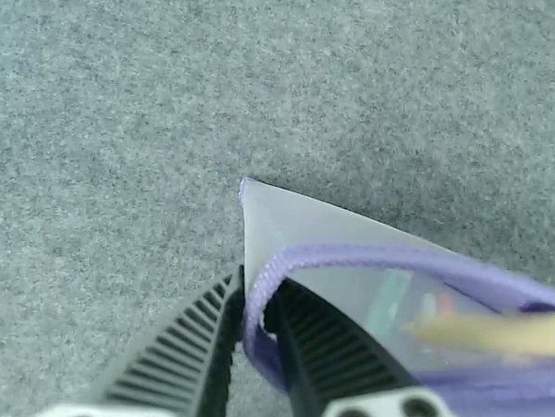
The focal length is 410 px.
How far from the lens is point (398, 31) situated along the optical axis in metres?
0.337

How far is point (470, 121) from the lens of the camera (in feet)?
1.108

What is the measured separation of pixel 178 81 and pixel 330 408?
0.276 metres

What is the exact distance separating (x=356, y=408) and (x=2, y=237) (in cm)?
27.9

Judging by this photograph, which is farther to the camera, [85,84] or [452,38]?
[452,38]

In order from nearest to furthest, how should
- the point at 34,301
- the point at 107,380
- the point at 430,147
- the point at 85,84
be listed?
the point at 107,380, the point at 34,301, the point at 85,84, the point at 430,147

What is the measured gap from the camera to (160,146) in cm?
29.7

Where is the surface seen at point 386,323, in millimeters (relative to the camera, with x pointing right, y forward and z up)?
(74, 282, -78)

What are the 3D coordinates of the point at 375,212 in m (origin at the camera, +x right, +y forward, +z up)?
(0.075, 0.316, -0.003)

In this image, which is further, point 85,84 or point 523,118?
point 523,118

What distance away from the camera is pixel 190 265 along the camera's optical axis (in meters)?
0.290

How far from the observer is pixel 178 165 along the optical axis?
0.297m

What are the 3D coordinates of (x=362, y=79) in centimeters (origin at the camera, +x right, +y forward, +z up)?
(6.7, 32.7, 10.1)

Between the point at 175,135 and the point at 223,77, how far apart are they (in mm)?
57

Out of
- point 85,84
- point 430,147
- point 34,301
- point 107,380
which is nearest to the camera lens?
point 107,380

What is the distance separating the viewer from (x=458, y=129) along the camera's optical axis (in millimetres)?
335

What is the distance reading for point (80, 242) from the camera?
28.1 centimetres

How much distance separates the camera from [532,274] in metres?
0.330

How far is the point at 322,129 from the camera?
12.49 inches

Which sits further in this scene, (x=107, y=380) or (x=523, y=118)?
(x=523, y=118)

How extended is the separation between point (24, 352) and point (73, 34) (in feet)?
0.715

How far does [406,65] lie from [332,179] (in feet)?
0.372

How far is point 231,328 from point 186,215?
193 mm
